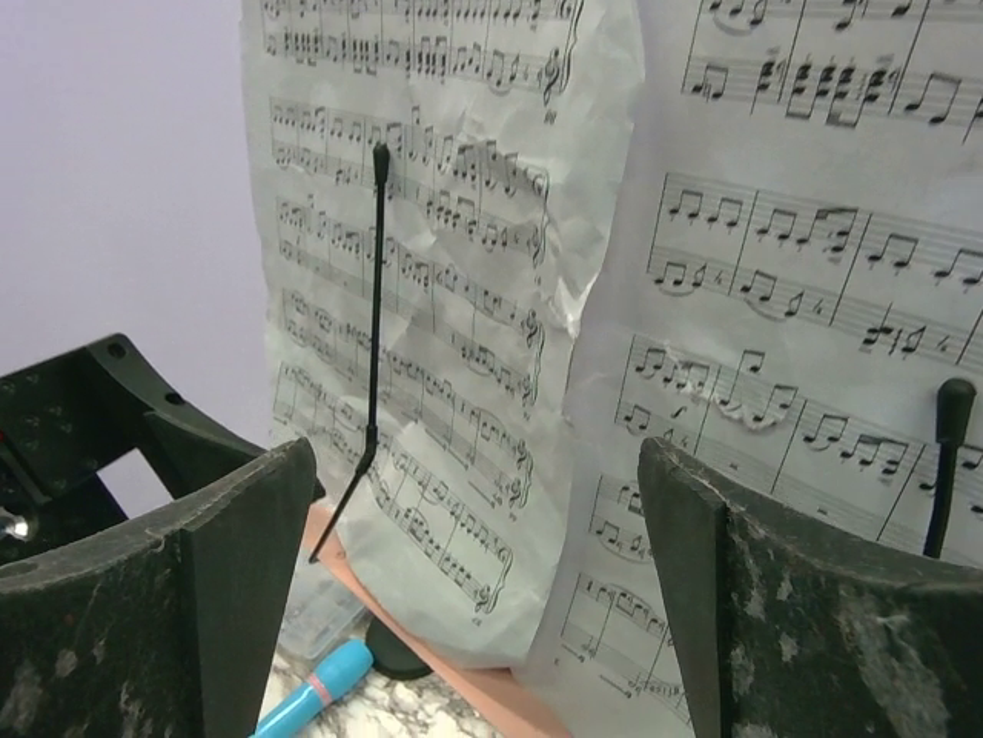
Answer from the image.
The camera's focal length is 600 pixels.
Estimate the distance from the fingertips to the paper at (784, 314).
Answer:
About 0.078m straight-line.
